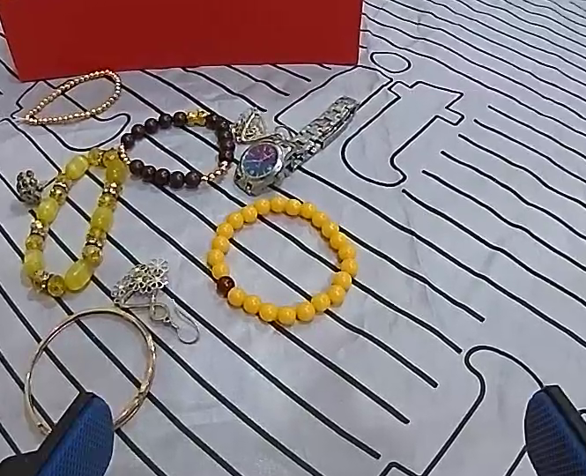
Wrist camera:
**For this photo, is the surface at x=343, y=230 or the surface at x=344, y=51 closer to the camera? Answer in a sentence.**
Of the surface at x=343, y=230 and the surface at x=344, y=51, the camera is closer to the surface at x=343, y=230.

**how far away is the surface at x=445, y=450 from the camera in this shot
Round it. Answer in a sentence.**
The picture puts the surface at x=445, y=450 at a depth of 7 inches.

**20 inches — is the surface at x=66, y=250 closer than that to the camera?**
yes

